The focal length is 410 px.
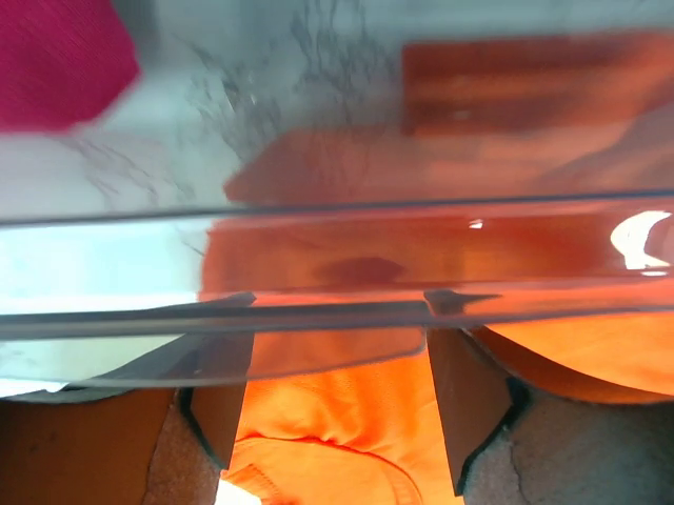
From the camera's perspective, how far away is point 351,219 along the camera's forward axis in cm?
15.6

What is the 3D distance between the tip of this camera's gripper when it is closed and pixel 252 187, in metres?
0.053

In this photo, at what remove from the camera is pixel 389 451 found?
0.216 meters

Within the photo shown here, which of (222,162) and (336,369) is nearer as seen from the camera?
(222,162)

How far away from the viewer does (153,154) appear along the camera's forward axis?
14.5cm

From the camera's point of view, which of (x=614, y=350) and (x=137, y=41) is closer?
(x=137, y=41)

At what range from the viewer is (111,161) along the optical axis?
0.147 metres

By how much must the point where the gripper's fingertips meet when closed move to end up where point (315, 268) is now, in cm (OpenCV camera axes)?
(-0.9, -1.3, 1.7)

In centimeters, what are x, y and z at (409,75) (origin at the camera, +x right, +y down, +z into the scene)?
(2.1, -5.7, 13.1)

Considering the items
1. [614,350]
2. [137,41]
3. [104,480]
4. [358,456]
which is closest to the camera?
[104,480]

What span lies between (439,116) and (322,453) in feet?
0.585

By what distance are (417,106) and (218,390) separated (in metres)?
0.106

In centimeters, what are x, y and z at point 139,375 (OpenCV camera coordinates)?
(-3.9, 2.3, 7.9)

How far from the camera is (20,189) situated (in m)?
0.154

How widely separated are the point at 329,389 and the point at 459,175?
116 mm

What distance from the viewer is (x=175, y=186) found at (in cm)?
15.1

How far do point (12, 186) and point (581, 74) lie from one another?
204mm

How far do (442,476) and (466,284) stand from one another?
0.124 meters

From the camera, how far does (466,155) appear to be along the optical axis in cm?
14.3

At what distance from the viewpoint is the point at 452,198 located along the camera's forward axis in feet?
0.494

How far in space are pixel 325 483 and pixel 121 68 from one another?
22.2cm

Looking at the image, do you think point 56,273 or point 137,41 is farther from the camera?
point 56,273

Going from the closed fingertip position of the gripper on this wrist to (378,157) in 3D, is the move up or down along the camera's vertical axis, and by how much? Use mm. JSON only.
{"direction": "up", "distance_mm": 52}

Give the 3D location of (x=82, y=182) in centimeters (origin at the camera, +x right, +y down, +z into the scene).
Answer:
(-9.6, -2.7, 15.1)

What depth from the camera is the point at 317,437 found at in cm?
21.3

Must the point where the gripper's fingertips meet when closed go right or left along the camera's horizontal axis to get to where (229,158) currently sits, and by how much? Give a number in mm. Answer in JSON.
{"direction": "left", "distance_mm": 39}

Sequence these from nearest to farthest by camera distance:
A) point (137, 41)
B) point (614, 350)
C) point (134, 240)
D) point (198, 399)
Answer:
point (198, 399), point (137, 41), point (134, 240), point (614, 350)
